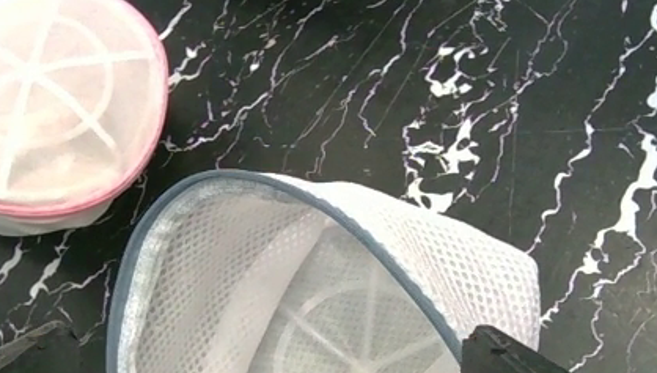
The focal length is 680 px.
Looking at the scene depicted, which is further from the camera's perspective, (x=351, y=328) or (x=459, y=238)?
(x=351, y=328)

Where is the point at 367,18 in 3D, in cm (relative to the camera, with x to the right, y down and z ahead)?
(2.6, -11.4, 48.1)

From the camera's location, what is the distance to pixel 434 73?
1.441 feet

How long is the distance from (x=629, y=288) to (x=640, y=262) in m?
0.016

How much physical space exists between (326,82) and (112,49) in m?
0.136

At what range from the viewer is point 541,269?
0.350 metres

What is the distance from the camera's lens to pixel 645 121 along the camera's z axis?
1.254 feet

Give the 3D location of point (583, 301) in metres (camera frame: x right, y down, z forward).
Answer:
(0.125, 0.057, 0.335)

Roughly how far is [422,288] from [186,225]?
99 millimetres

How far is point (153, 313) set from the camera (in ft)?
0.882

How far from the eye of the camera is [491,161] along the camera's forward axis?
1.290 feet

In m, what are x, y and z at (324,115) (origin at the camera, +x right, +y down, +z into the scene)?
(-0.003, -0.044, 0.444)

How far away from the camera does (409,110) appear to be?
428 mm

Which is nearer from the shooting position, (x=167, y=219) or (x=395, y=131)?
(x=167, y=219)

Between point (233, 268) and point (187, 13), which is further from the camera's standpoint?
point (187, 13)

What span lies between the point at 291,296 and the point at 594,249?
0.156 meters

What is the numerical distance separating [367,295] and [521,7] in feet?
0.731

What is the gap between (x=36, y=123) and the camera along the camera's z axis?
373 mm

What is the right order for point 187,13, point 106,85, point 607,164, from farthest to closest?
1. point 187,13
2. point 106,85
3. point 607,164

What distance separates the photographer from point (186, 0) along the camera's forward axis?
54.5cm

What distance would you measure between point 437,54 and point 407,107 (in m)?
0.045

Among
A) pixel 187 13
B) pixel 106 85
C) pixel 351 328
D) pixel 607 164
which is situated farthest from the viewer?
pixel 187 13

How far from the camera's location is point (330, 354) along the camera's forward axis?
34.4 cm
